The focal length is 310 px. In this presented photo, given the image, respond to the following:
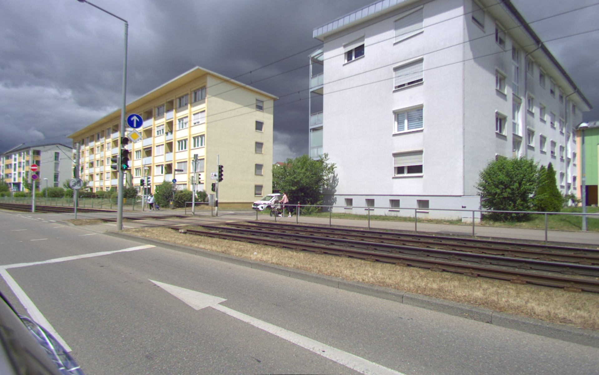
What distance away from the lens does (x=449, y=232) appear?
12.1 meters

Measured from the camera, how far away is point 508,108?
20858 millimetres

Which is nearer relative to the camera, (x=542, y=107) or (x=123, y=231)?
(x=123, y=231)

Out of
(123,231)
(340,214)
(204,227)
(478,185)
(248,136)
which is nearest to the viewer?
(123,231)

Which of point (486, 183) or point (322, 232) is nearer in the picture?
point (322, 232)

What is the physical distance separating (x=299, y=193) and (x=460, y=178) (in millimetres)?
9631

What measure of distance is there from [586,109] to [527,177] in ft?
123

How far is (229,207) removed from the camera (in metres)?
35.6

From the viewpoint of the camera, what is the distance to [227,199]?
35.4 meters

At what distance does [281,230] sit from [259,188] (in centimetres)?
2581

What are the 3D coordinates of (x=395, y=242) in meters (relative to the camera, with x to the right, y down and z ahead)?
(3.31, 1.79, 10.21)

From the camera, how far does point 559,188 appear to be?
16.1m

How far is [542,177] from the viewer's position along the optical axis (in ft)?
45.0

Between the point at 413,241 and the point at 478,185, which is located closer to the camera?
the point at 413,241

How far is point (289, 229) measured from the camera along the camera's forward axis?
43.2ft

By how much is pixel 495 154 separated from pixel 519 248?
1179 centimetres

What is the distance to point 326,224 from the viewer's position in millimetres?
15812

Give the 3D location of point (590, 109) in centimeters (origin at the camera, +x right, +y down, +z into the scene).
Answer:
(3678, -929, 3872)

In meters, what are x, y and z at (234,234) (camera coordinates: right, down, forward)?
(-2.48, 1.92, 12.85)

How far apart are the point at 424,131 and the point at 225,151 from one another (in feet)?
76.4

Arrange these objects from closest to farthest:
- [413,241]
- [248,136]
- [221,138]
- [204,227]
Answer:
1. [413,241]
2. [204,227]
3. [221,138]
4. [248,136]

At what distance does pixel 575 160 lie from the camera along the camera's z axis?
3611cm

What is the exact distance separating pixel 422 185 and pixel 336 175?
21.8 ft
